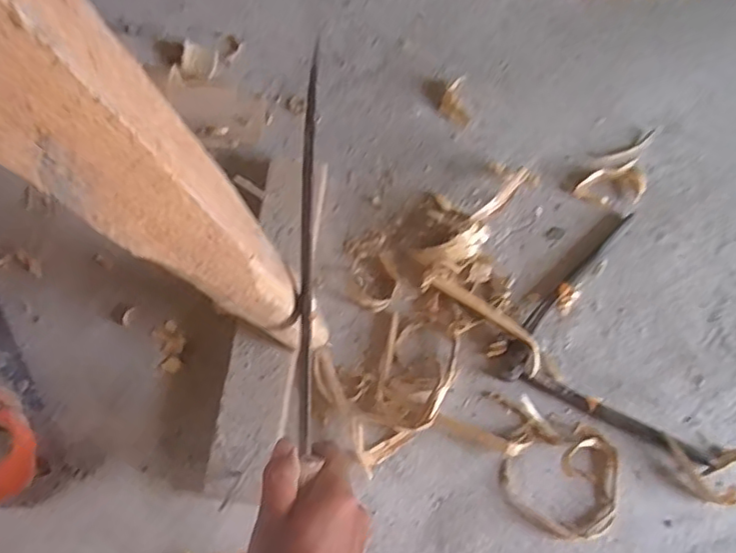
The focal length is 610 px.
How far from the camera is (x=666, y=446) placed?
51.9cm

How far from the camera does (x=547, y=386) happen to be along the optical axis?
555 mm

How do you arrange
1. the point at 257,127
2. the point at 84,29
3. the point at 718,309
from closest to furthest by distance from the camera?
the point at 84,29 → the point at 718,309 → the point at 257,127

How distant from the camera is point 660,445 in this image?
0.528 meters

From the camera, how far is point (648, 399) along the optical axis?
554 millimetres

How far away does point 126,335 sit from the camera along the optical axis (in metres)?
0.586

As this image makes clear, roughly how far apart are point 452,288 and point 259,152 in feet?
0.821

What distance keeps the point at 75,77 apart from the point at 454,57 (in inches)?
22.78

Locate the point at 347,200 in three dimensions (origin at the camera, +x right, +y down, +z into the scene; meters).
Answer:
(-0.021, -0.077, 0.642)

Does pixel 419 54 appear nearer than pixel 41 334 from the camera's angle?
No

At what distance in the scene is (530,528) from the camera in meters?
0.512

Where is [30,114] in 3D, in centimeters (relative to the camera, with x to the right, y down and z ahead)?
(-9.8, -4.6, 18.6)

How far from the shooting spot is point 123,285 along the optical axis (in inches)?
23.53

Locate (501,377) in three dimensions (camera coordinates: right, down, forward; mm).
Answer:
(126, 95, 562)

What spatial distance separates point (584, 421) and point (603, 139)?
30.3 centimetres

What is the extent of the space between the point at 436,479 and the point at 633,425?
18.4 centimetres

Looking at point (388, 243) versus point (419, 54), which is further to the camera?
point (419, 54)

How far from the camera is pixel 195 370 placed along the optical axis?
1.886 feet

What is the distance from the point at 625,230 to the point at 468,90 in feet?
0.738

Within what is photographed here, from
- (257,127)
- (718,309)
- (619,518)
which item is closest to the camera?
(619,518)

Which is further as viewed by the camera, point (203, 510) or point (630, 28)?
point (630, 28)

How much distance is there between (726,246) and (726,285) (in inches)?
1.59

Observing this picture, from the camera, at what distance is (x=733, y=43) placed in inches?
27.19
